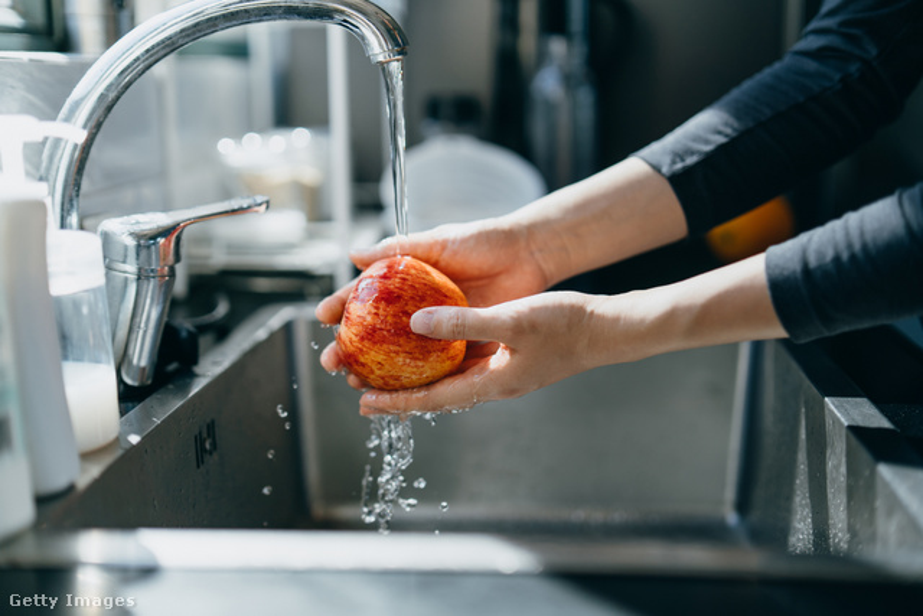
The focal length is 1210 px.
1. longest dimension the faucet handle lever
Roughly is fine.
111 mm end to end.
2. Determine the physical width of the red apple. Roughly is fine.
Probably around 83 mm.
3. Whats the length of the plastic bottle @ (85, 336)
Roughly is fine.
around 127 mm
